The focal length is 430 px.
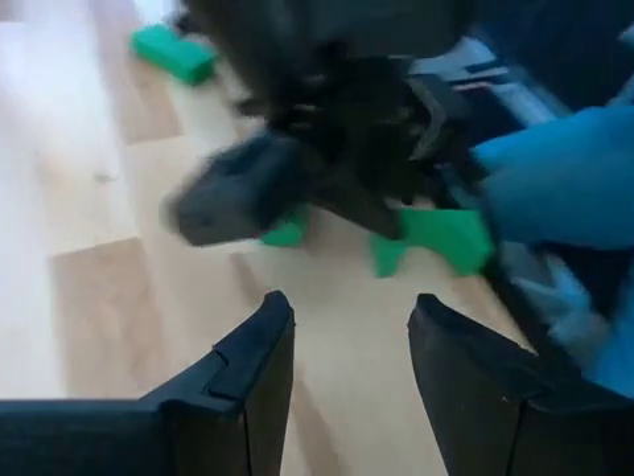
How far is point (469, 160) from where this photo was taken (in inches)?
10.65

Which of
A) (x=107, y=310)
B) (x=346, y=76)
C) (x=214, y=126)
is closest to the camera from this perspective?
(x=346, y=76)

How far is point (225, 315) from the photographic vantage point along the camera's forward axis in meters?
0.222

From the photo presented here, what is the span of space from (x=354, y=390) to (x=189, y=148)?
0.184 meters

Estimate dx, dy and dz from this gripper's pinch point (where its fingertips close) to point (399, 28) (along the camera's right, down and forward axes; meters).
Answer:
(0.021, -0.095, 0.045)

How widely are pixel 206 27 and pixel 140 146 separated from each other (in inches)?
5.33

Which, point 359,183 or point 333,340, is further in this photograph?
point 333,340

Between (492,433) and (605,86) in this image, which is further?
(605,86)

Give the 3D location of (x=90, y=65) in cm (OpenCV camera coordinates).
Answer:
(-16.8, -12.8, 31.2)

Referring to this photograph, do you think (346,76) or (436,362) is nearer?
(436,362)

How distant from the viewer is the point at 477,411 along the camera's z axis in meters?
0.071

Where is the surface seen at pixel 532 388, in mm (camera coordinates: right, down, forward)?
(31, 22, 61)

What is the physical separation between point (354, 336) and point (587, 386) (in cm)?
16.9

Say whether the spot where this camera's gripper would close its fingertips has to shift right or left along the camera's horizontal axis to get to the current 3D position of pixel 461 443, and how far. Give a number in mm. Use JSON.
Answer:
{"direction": "right", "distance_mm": 18}

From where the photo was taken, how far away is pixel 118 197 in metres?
0.251

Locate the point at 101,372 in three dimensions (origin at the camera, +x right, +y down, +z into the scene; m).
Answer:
(-0.100, 0.062, 0.195)

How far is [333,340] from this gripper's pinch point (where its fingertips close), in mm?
120

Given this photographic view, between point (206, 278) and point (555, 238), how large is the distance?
2.335 ft

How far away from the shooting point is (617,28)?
5.176ft

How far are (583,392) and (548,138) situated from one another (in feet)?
2.540

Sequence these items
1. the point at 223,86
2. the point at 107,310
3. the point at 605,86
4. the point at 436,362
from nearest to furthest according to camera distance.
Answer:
the point at 436,362, the point at 107,310, the point at 223,86, the point at 605,86

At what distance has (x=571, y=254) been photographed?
0.806m

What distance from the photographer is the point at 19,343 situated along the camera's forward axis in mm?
195

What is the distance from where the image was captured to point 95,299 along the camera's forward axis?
0.214 metres

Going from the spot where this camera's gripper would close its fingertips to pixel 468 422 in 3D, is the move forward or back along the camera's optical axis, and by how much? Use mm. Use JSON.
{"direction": "back", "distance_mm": 35}

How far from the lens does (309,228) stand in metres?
0.264

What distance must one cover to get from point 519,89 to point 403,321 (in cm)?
203.5
